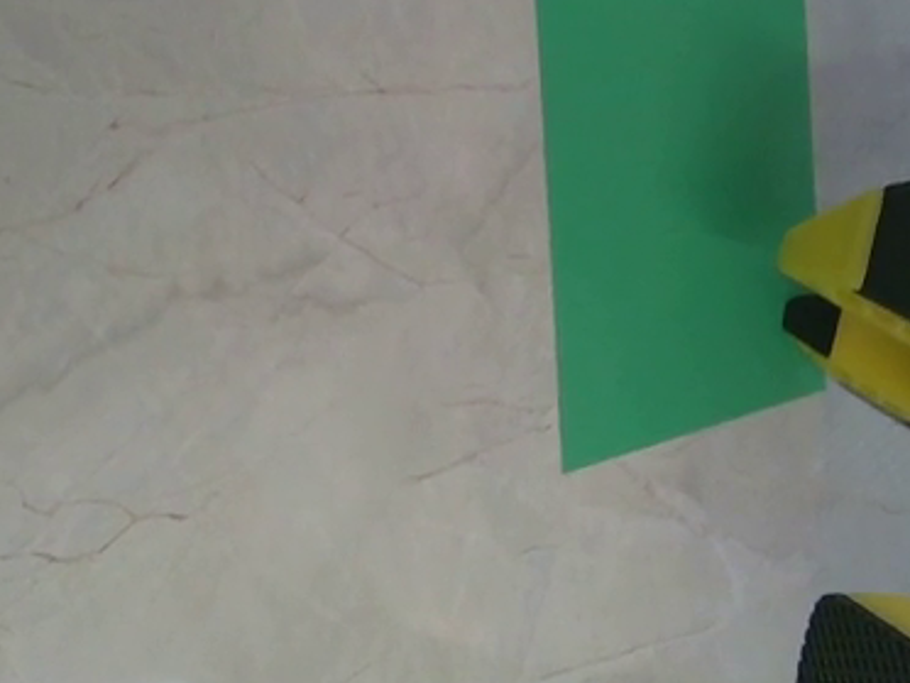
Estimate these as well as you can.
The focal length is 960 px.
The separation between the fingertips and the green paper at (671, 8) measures 30.2cm.
